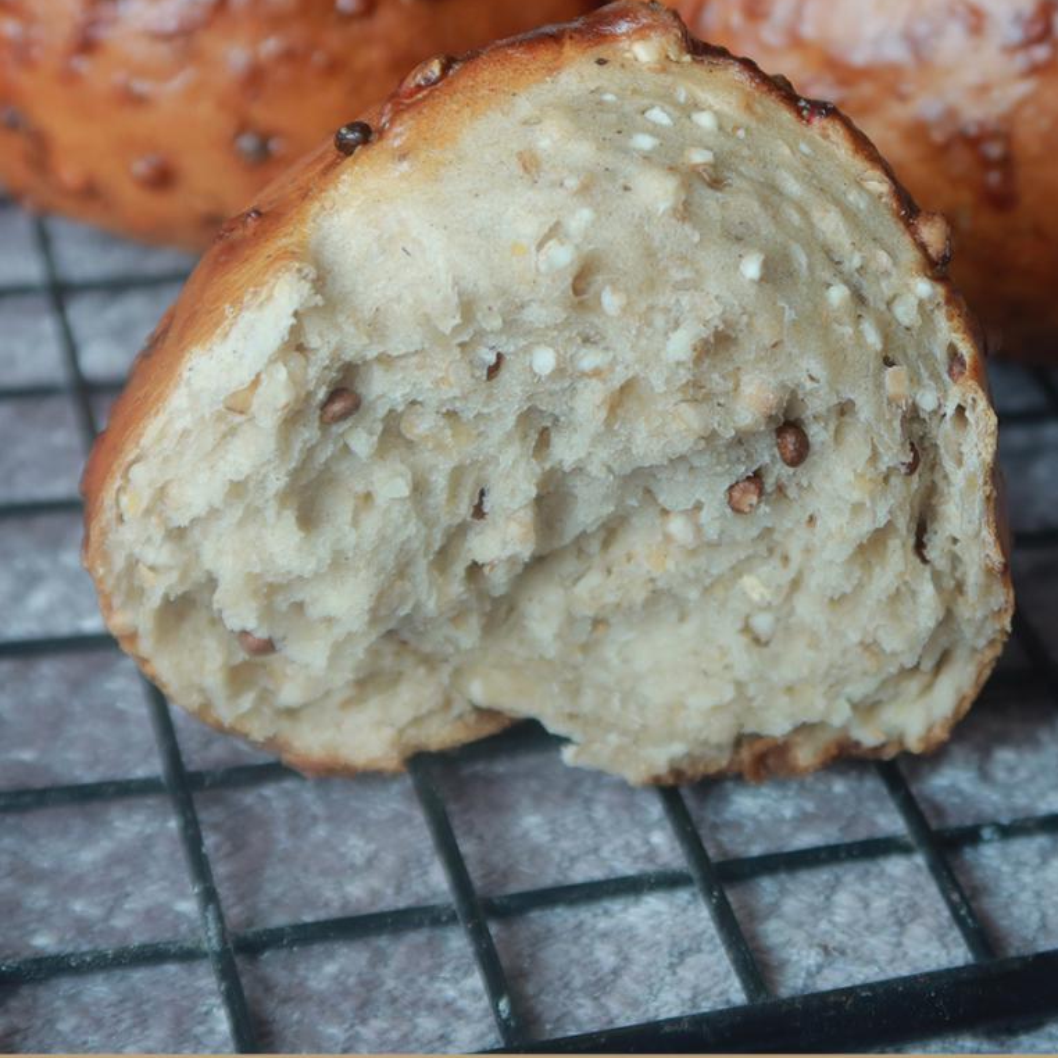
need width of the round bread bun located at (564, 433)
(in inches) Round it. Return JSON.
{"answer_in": 3}

